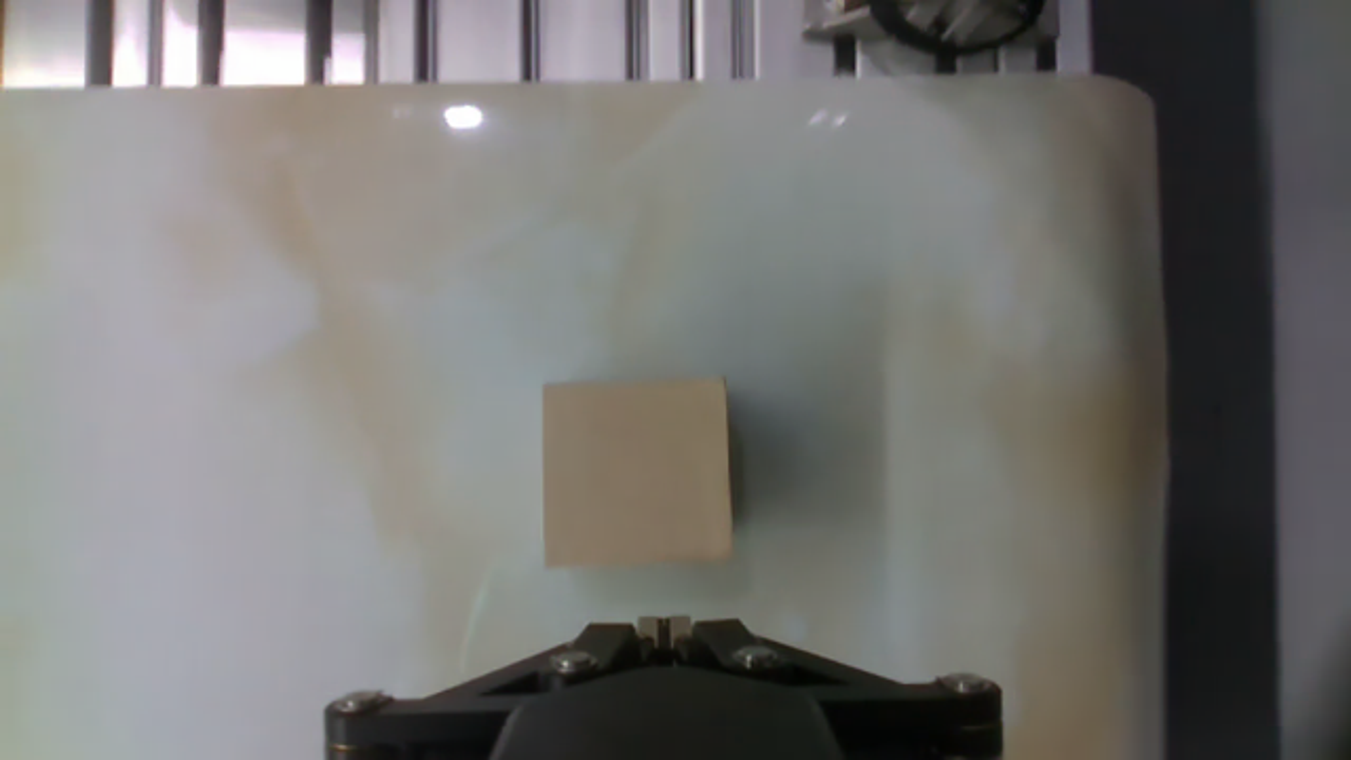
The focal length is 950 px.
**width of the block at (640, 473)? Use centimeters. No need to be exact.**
It's about 6 centimeters across.

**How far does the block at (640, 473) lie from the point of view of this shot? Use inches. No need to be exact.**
Close to 12 inches.

